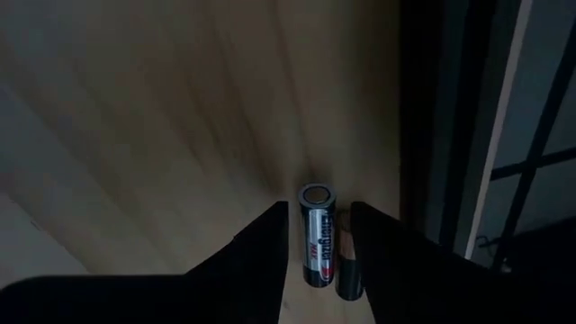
The breadth of the black-and-silver battery at pixel x=317, y=196 is about 11 millimetres.
Between the black AA battery at pixel x=348, y=284 and the black-and-silver battery at pixel x=317, y=196, the one lying at greater depth is the black AA battery.
